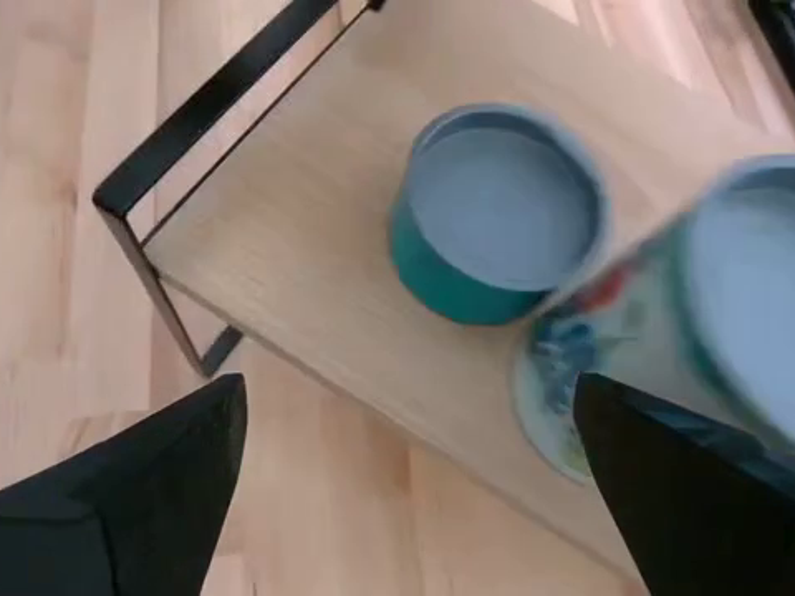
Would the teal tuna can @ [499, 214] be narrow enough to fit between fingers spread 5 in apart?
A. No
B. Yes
B. Yes
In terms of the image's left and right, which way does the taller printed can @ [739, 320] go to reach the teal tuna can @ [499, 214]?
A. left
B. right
A. left
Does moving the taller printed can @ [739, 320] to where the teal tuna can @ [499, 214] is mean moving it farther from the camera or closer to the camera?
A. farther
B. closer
A. farther
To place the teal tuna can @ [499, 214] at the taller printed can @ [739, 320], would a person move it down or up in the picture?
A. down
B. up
A. down
